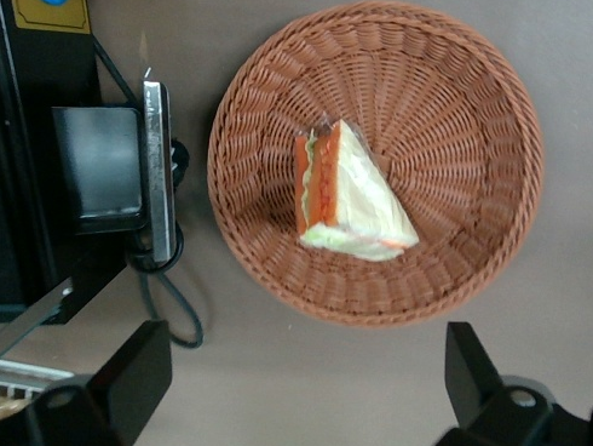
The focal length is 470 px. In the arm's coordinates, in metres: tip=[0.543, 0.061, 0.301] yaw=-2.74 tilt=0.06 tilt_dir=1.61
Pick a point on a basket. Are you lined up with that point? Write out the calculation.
Basket: at (465, 123)
Where the gripper would land: (334, 190)
Gap right in the image ~ 0.119 m
Gap up in the image ~ 0.039 m
Image right, in the arm's axes = (cos(yaw), sin(yaw)) = (cos(-2.74), sin(-2.74)) = (-0.920, -0.391)
Image up, in the arm's axes = (-sin(yaw), cos(yaw)) = (0.391, -0.920)
Move = gap right * image right + gap up * image up = 0.119 * (-0.920, -0.391) + 0.039 * (0.391, -0.920) = (-0.094, -0.082) m
Target = tip + move = (0.543, 0.061) + (-0.094, -0.082) = (0.449, -0.021) m
Length of the move = sqrt((-0.094)**2 + (-0.082)**2) = 0.125 m
Lined up (within 0.02 m)? 0.125 >= 0.02, so no
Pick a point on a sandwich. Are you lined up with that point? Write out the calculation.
Sandwich: at (350, 198)
Where the gripper would land: (334, 190)
Gap right in the image ~ 0.012 m
Gap up in the image ~ -0.008 m
Image right, in the arm's axes = (cos(yaw), sin(yaw)) = (cos(-2.74), sin(-2.74)) = (-0.920, -0.391)
Image up, in the arm's axes = (-sin(yaw), cos(yaw)) = (0.391, -0.920)
Move = gap right * image right + gap up * image up = 0.012 * (-0.920, -0.391) + (-0.008) * (0.391, -0.920) = (-0.014, 0.003) m
Target = tip + move = (0.543, 0.061) + (-0.014, 0.003) = (0.529, 0.064) m
Length of the move = sqrt((-0.014)**2 + 0.003**2) = 0.014 m
Lined up (within 0.02 m)? 0.014 < 0.02, so yes
